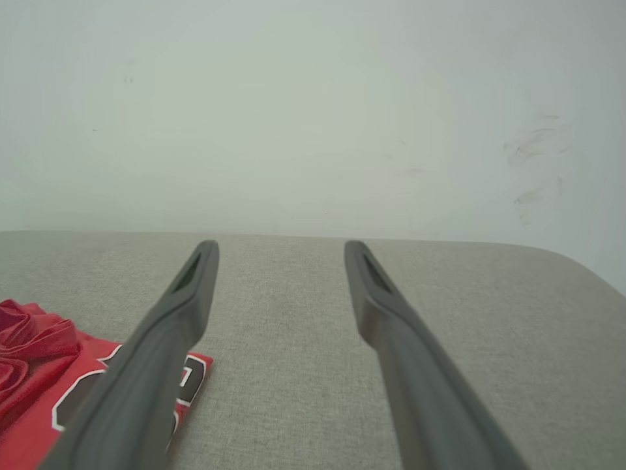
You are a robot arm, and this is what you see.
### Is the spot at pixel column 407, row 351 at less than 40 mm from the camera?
No

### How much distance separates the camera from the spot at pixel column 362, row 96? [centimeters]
57.3 cm

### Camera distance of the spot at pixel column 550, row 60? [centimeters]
53.1 cm

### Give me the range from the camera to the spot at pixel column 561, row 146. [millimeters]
581 mm

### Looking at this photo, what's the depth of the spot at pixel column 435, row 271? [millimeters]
411 mm

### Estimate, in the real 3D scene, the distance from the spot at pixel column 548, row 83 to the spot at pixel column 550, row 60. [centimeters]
3.6 cm

